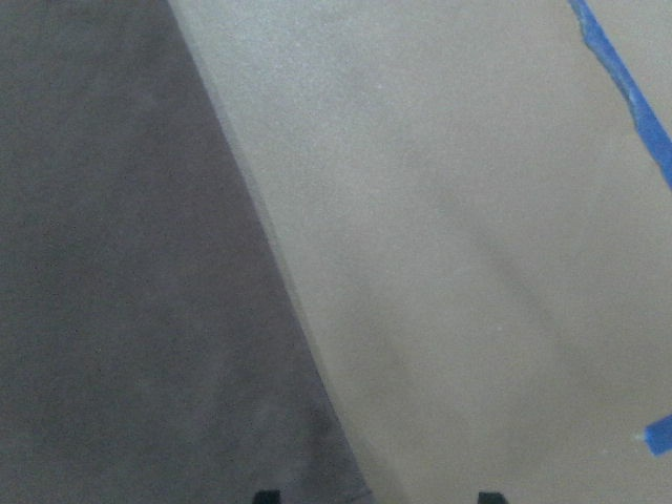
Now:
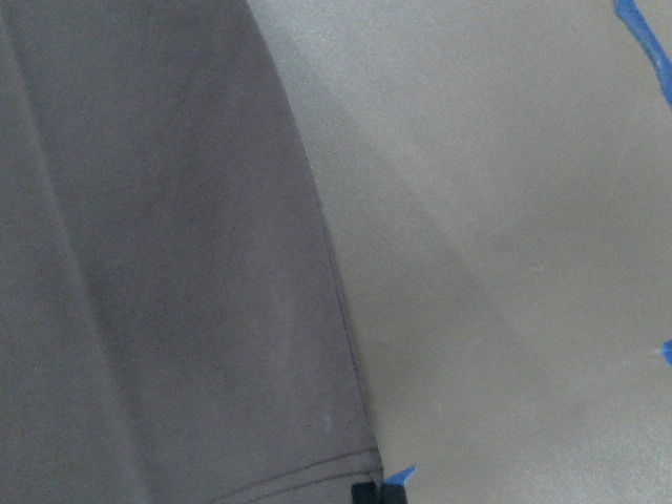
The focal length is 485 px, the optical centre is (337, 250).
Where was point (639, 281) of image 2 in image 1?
[616, 349]
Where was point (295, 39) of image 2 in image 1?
[220, 44]
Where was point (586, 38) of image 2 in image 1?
[552, 66]
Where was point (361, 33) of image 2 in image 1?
[298, 43]
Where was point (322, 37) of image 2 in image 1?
[252, 44]
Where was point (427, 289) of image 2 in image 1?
[361, 348]
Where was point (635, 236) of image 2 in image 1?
[610, 294]
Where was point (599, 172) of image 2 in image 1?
[567, 216]
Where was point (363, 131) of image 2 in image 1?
[293, 154]
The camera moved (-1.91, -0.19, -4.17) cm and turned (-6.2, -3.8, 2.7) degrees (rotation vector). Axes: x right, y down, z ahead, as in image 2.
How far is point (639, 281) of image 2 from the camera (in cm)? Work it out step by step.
Match in image 1: (616, 349)
Lens distortion: small
Without the rotation = (616, 349) rotated by (6.2, 3.8, -2.7) degrees = (659, 284)
Parallax in x = 659 − 639 = 20 px
Pixels from centre = 659 − 337 = 322 px
Depth = (focal length × move right − pixels from centre × move ahead) ÷ parallax = (485 × (-1.91) − 322 × (-4.17)) ÷ 20 = (-926.35 − (-1342.74)) ÷ 20 = 416.39 ÷ 20 = 20.8 cm
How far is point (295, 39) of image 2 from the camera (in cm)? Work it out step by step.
Match in image 1: (220, 44)
Lens distortion: small
Without the rotation = (220, 44) rotated by (6.2, 3.8, -2.7) degrees = (237, -12)
Parallax in x = 237 − 295 = -58 px
Pixels from centre = 237 − 337 = -100 px
Depth = (focal length × move right − pixels from centre × move ahead) ÷ parallax = (485 × (-1.91) − (-100) × (-4.17)) ÷ (-58) = (-926.35 − 417) ÷ (-58) = -1343.35 ÷ (-58) = 23.2 cm
